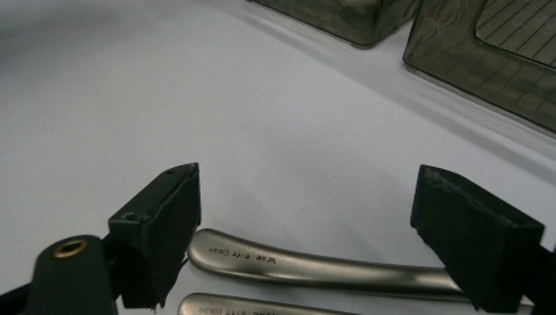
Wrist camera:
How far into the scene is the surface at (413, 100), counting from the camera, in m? about 0.170 m
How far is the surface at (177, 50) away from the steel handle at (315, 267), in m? about 0.199 m
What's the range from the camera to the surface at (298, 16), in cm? about 23.2 cm
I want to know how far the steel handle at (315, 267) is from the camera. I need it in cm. about 11.3 cm
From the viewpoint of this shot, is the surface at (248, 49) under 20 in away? yes
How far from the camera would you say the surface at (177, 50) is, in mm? about 229 mm
